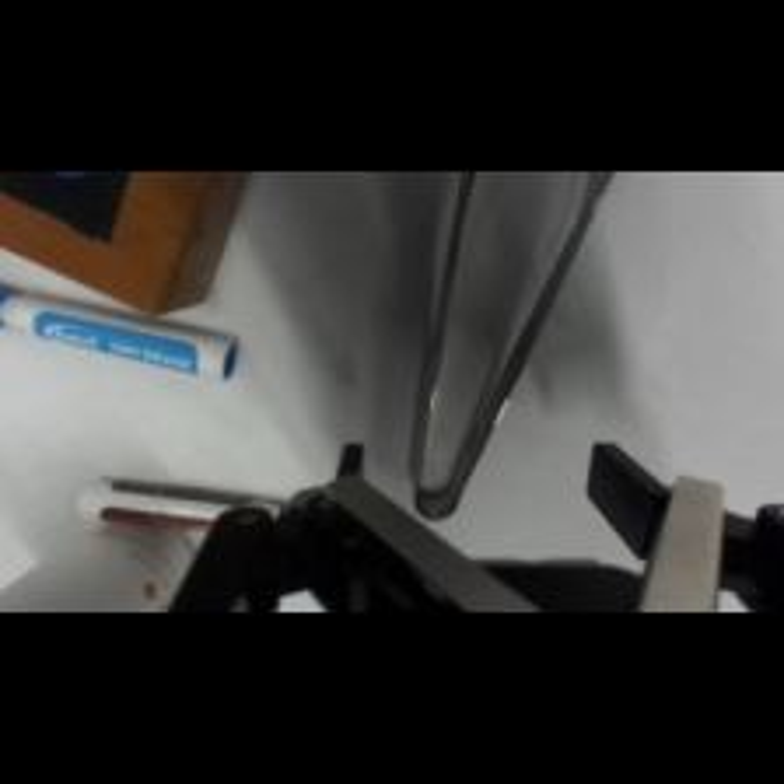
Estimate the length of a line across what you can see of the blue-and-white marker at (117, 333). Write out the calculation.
Physical size ≈ 1.6 cm
Endpoints: (113, 353), (121, 316)
Apparent size = √((121 - 113)² + (353 - 316)²) = 38 px
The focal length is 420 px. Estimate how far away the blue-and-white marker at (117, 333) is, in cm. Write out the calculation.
Depth = focal length · physical size / apparent size = 420 · 1.6 / 38 = 17.7 cm
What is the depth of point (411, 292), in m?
0.19
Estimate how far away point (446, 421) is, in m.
0.20
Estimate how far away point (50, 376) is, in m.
0.20
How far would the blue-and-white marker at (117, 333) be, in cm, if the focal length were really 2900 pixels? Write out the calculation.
Depth = focal length · physical size / apparent size = 2900 · 1.6 / 38 = 122.1 cm
